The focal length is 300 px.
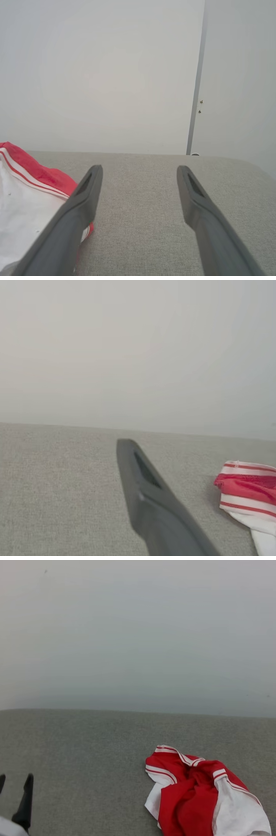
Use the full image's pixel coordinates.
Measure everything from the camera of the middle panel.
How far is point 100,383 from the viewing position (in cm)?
69.0

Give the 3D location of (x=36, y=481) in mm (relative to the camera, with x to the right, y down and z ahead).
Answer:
(-122, 79, 361)

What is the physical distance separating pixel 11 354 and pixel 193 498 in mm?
453

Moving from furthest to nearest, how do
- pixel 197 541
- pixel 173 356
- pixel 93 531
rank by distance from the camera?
pixel 173 356, pixel 93 531, pixel 197 541

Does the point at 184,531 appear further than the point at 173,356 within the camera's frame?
No

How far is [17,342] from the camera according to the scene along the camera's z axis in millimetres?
594

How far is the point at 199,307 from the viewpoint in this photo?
0.668m

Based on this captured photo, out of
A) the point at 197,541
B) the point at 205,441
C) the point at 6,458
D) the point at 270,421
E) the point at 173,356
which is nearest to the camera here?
the point at 197,541

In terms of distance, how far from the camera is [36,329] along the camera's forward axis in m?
0.594

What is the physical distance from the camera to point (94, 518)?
328 millimetres

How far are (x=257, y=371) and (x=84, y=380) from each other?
0.401 meters

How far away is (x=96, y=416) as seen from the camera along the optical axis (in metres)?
0.725

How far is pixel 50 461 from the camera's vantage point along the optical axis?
406mm

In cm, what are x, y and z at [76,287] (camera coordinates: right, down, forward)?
(-11.8, -25.9, 57.8)

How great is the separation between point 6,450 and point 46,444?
6.0cm

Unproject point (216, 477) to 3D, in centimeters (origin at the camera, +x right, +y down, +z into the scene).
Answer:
(9.0, 7.0, 39.8)

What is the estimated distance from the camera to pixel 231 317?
697 mm

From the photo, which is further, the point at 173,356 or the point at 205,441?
the point at 173,356

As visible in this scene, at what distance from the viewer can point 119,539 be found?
0.313 meters

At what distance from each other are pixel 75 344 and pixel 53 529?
42.7 centimetres

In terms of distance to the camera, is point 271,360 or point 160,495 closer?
point 160,495

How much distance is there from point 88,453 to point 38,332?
0.310m

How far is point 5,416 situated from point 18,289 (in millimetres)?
287
